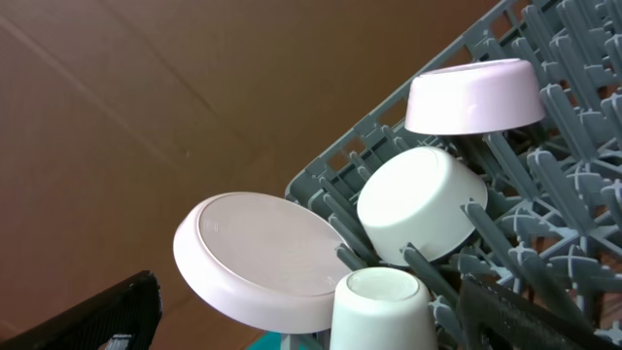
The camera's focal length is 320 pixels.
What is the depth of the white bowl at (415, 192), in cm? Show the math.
Actual span ≈ 10.4 cm
Edge pixels: (376, 250), (462, 164)
Span in the image = sqrt((462 - 376)^2 + (250 - 164)^2) = 122 px
Depth = focal length * actual span / span in the image = 320 * 10.4 / 122 = 27.3 cm
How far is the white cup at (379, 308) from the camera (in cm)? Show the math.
Actual span ≈ 5.4 cm
Edge pixels: (333, 308), (428, 308)
Span in the image = 428 - 333 = 95 px
Depth = focal length * actual span / span in the image = 320 * 5.4 / 95 = 18.2 cm
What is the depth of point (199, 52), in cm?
54.9
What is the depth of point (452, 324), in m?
0.170
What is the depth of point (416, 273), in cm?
22.4
